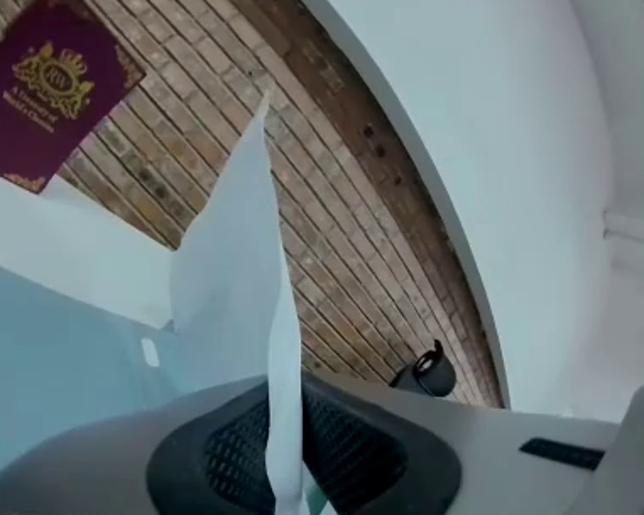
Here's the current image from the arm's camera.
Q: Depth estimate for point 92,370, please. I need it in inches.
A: Roughly 6.4 in.
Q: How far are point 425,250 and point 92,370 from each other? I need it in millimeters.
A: Roughly 990 mm.
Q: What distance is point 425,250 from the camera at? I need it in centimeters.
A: Roughly 94.8 cm.
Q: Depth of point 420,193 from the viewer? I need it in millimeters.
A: Roughly 863 mm.
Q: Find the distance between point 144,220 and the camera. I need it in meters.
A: Roughly 0.584 m.
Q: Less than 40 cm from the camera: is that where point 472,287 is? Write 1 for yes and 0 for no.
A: 0
